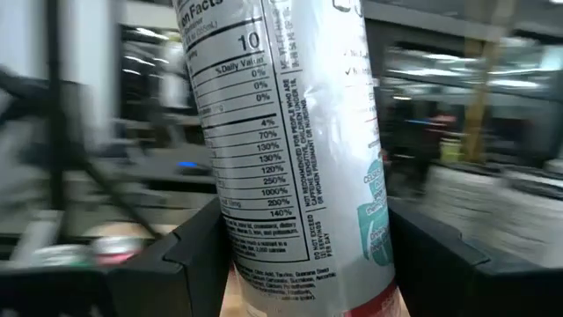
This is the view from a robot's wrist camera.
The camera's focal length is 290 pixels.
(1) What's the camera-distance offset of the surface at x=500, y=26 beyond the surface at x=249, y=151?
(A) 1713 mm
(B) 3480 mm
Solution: B
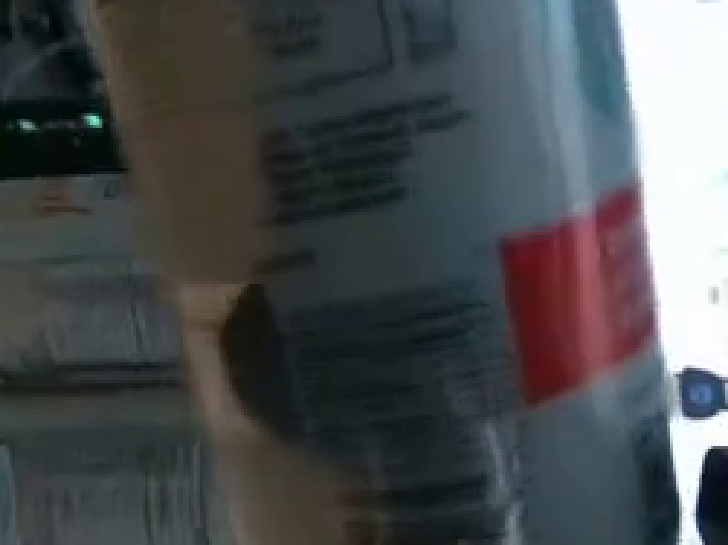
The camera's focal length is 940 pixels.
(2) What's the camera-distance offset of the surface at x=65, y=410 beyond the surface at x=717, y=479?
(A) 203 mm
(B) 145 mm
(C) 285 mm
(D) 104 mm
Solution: B
